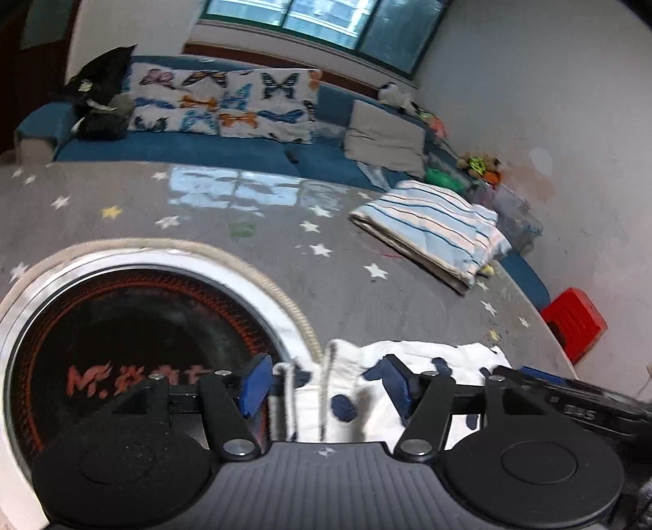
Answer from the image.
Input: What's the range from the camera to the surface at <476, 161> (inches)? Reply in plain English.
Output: The camera is separated from the surface at <476, 161> by 70.7 in.
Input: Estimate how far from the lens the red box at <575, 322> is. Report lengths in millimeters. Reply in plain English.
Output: The range from the camera to the red box at <575, 322> is 1063 mm.
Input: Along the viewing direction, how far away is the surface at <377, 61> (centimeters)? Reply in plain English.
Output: The camera is separated from the surface at <377, 61> by 219.8 cm.
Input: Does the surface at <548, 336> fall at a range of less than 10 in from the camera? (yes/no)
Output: no
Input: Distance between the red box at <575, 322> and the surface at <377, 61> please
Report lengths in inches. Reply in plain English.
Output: The red box at <575, 322> and the surface at <377, 61> are 102.0 in apart.
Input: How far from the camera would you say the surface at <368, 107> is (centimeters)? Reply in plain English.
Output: The distance from the camera to the surface at <368, 107> is 170.7 cm.
